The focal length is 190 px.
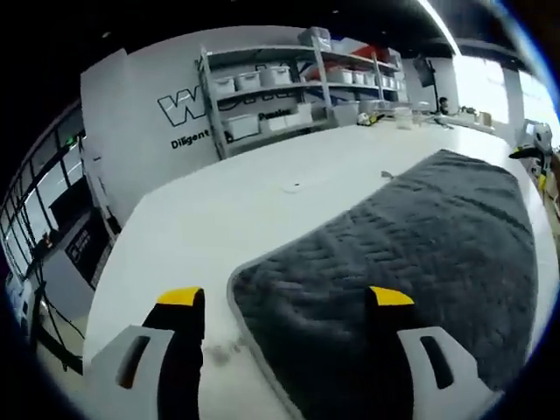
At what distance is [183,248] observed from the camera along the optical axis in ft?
0.73

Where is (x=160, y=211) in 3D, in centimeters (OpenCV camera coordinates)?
(-31.4, 0.4, 40.0)

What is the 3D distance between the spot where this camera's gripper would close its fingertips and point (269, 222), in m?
0.09

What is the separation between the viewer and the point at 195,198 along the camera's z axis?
370 mm

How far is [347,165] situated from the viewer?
0.27 m

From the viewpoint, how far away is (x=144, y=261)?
0.749 feet

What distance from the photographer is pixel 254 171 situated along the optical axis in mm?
374

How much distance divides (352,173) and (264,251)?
158mm

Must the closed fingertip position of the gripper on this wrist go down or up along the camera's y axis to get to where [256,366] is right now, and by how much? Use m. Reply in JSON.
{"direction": "down", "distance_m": 0.047}

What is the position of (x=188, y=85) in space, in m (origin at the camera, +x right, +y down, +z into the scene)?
(-0.945, -1.237, 1.360)

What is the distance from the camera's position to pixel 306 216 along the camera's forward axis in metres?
0.20

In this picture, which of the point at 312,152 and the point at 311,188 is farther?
the point at 312,152

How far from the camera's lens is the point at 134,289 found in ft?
0.58

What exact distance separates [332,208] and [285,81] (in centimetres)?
136.5

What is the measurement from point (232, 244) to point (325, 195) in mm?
121

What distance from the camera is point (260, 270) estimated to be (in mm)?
148

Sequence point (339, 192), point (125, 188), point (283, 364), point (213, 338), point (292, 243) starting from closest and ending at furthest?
point (283, 364) → point (213, 338) → point (292, 243) → point (339, 192) → point (125, 188)

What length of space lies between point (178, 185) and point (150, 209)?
133 millimetres

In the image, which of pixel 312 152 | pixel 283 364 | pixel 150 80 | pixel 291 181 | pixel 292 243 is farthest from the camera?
pixel 150 80

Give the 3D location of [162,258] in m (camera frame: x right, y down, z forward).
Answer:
(-0.173, 0.069, 0.217)

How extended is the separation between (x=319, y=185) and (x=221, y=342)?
210 millimetres

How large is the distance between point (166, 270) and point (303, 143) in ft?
1.33

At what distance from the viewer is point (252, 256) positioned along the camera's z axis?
6.70 inches

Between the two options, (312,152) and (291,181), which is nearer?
(291,181)

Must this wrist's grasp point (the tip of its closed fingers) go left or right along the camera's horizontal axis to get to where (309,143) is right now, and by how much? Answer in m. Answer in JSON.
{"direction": "right", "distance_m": 0.065}

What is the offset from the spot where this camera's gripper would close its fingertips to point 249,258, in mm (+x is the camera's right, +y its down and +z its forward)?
(-29, -4, 46)

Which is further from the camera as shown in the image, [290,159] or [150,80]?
[150,80]
